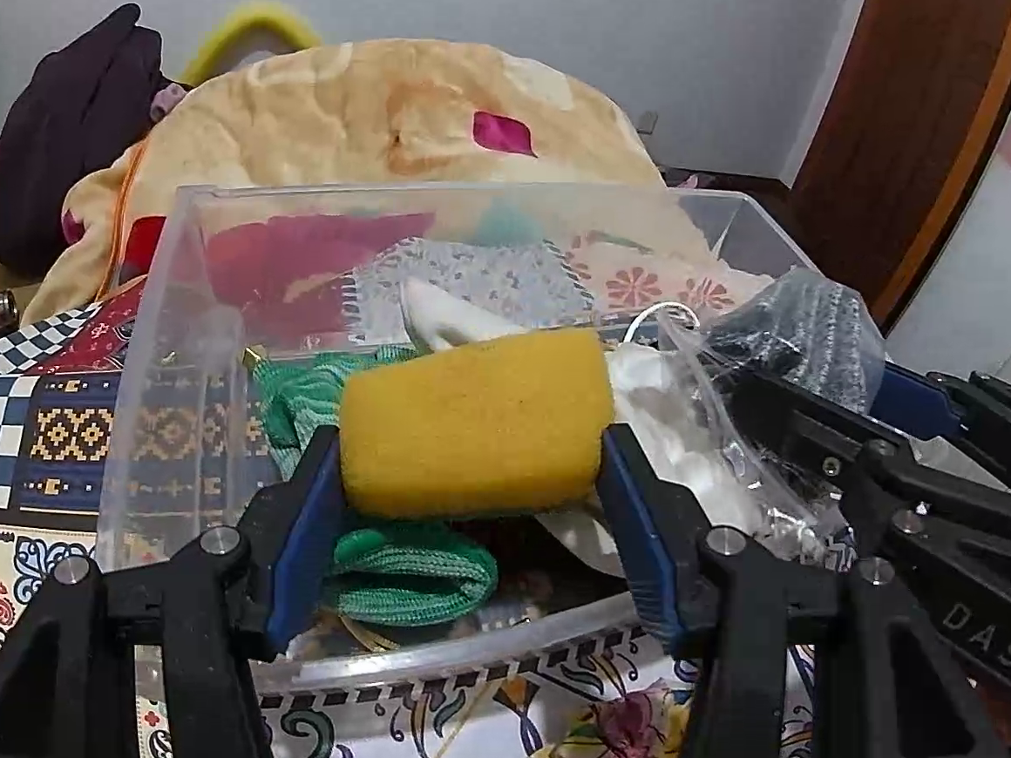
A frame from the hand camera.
What's the sponge's width?
3.8 cm
Depth to the sponge, please.
10.9 cm
Estimate the actual length of the sponge.
5.9 cm
